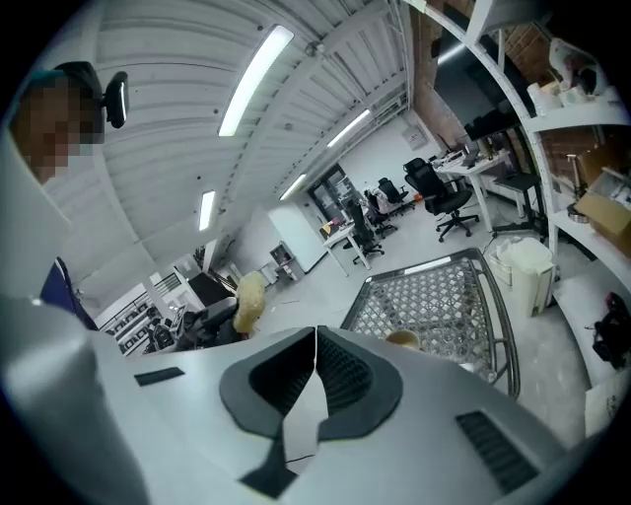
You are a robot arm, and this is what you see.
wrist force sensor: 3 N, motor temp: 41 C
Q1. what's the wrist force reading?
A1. The wrist force sensor reads 3 N.

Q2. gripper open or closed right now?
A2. The gripper looks closed or nearly closed, with the jaw tips meeting at the top.

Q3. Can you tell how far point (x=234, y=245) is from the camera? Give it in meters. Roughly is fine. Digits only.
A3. 5.6

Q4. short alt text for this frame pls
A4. Fisheye wrist-camera view of a workshop office

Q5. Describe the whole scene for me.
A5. A fisheye view of a bright workshop-style office with a white ribbed ceiling and long strip lights. There are desks and black office chairs toward the back, a metal mesh rack or cart in the middle, and white shelves with boxes on the right. A person with a blurred face is at the upper left.

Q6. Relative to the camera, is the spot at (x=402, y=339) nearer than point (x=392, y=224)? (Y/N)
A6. Y

